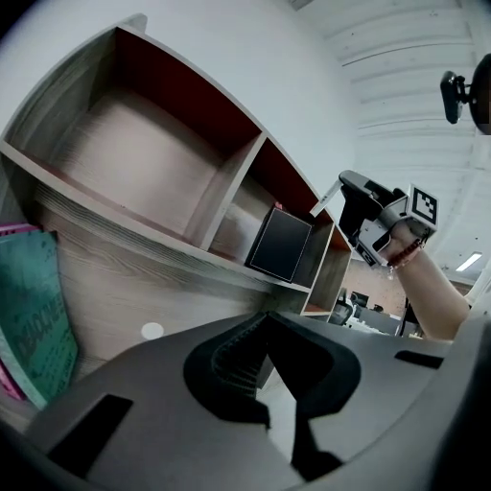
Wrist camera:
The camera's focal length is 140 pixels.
Quick one: is the holder under 6 centimeters wide?

No.

How far does the holder lie from the point of view of this shot? Roughly is fine. Tell me briefly.

The depth is 25 centimeters.

